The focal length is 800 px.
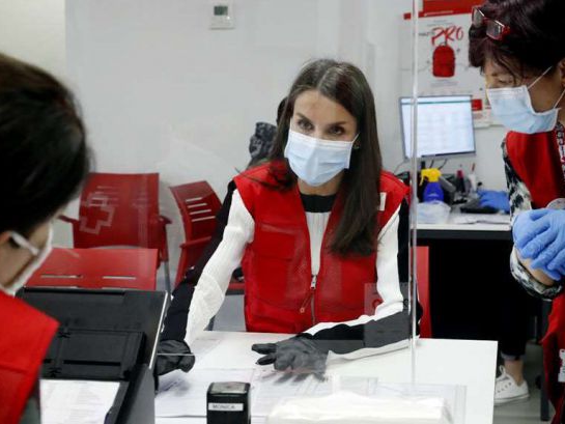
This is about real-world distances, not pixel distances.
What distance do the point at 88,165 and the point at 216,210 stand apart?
3.82 feet

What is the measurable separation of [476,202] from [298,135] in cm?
202

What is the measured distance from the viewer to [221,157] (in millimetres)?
2011

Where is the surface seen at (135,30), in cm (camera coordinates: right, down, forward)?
(-38, -47, 208)

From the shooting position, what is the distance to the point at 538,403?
125 inches

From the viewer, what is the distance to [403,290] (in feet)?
5.78

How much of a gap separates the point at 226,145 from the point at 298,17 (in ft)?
1.19

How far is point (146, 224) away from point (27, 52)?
566 millimetres

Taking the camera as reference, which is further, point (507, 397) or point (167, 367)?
point (507, 397)

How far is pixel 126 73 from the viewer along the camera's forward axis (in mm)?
2115

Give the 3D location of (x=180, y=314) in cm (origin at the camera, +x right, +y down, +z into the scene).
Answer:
(-22, 22, 172)

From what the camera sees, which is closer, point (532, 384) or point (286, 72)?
point (286, 72)

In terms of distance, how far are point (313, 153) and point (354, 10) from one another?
0.38 metres

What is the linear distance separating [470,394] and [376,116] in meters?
0.67

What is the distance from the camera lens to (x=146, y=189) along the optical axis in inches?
85.4

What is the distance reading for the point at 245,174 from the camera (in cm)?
189

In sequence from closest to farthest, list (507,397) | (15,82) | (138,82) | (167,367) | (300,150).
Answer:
(15,82), (167,367), (300,150), (138,82), (507,397)

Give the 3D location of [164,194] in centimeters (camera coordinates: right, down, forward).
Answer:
(-31, -5, 213)

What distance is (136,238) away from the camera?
2207 mm

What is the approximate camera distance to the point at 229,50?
78.1 inches

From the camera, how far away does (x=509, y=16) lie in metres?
1.42

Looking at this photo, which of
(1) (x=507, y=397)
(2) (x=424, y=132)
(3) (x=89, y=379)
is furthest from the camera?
(2) (x=424, y=132)

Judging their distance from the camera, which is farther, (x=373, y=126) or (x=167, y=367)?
(x=373, y=126)
